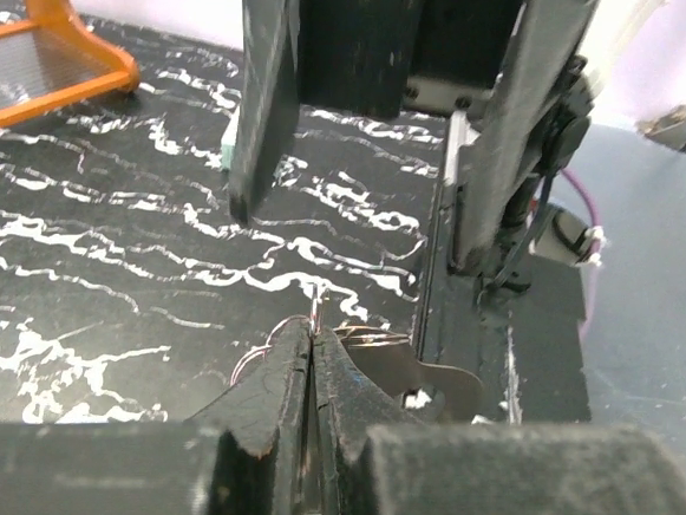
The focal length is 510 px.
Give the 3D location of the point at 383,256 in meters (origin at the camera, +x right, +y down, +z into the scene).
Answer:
(0.033, 0.000, 0.429)

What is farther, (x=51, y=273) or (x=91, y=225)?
(x=91, y=225)

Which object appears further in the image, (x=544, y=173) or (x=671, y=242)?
(x=671, y=242)

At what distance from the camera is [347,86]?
0.632 feet

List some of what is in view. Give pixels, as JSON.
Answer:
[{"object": "thin wire ring", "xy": [314, 324]}]

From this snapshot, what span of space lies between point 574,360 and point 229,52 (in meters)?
0.545

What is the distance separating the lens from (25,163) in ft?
1.447

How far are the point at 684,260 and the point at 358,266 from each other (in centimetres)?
32.1

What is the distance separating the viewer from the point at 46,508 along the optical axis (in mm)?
29

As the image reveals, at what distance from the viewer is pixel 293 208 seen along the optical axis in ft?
1.495

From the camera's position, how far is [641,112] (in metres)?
0.687

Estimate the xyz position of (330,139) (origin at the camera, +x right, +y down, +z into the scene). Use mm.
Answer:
(-14, -125, 547)

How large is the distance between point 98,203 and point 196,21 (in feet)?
1.274

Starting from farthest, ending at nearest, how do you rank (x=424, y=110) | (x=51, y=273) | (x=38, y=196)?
(x=38, y=196) → (x=51, y=273) → (x=424, y=110)

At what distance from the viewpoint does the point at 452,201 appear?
49.4 cm

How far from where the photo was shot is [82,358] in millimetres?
314

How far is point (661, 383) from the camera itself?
14.93 inches

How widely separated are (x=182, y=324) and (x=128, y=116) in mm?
281
